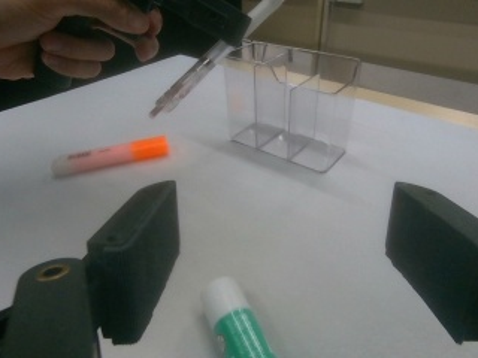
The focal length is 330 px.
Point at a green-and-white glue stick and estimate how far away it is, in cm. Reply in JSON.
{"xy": [235, 325], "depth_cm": 17.8}
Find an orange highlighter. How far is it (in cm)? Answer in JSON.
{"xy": [150, 148], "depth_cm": 35.8}
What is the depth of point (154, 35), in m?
0.237
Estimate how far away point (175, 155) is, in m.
0.366
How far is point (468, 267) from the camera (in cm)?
6.8
